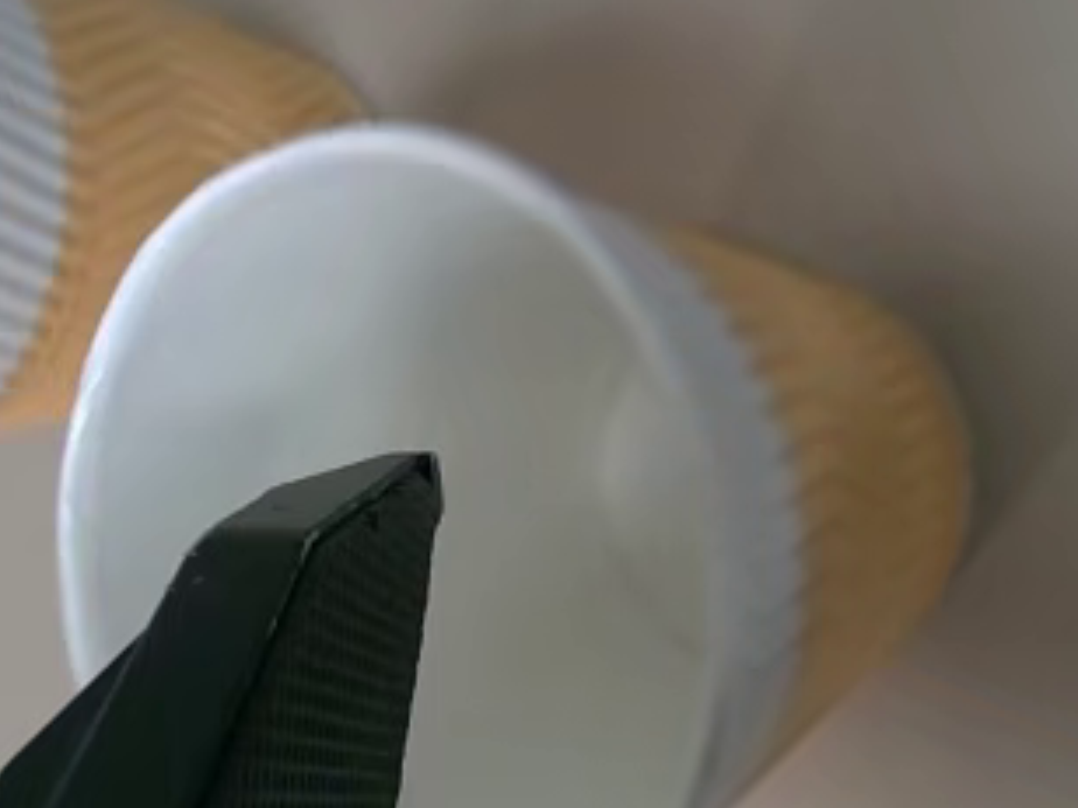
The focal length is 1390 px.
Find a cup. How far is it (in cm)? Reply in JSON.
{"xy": [705, 456], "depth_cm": 10.4}
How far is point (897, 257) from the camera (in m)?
0.18
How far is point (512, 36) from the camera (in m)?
0.21
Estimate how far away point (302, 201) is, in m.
0.13
